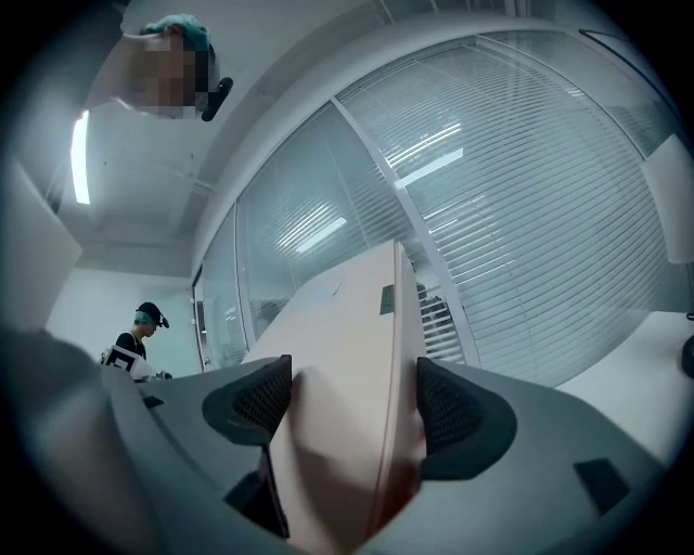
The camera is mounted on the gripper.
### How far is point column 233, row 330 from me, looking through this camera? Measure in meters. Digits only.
1.011

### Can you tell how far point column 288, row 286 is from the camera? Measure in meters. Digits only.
0.721

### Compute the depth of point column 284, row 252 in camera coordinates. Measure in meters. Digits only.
0.759

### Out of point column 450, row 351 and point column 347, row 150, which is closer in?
point column 450, row 351

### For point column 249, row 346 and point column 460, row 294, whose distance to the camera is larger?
point column 249, row 346

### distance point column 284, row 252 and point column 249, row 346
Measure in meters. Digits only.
0.640

